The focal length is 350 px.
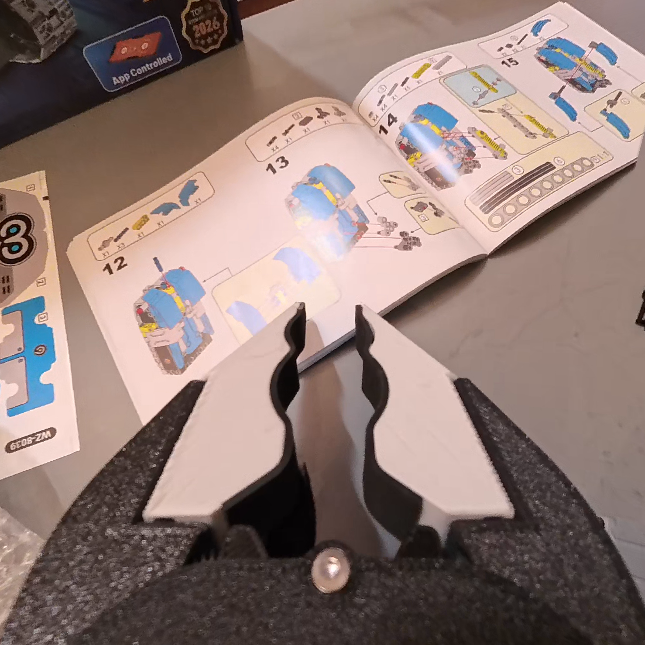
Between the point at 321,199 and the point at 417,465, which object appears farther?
the point at 321,199

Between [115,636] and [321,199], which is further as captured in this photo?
[321,199]

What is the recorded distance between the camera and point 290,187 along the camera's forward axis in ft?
0.604

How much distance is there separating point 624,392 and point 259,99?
260mm

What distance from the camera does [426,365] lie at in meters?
0.098

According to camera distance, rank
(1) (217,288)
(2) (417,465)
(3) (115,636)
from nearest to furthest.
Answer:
(3) (115,636) → (2) (417,465) → (1) (217,288)

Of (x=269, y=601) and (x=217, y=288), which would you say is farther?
(x=217, y=288)

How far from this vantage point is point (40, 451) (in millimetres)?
155

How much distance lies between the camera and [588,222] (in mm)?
186

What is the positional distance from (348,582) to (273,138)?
200mm

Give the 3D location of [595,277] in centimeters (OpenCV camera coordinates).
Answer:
(13.8, -2.2, 17.3)

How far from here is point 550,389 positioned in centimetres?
15.3

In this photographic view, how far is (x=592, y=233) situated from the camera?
183mm

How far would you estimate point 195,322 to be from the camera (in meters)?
0.170

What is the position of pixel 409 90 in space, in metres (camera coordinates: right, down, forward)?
(0.051, -0.133, 0.209)

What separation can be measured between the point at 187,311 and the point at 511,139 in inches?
7.60

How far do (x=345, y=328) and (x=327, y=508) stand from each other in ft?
0.249

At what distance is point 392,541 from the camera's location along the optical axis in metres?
0.134

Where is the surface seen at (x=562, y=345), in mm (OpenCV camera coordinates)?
(114, 11, 161)

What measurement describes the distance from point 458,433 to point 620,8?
352mm

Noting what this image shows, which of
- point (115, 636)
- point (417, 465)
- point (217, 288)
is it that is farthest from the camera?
point (217, 288)

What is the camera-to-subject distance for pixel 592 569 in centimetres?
5.2

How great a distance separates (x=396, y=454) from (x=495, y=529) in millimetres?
22
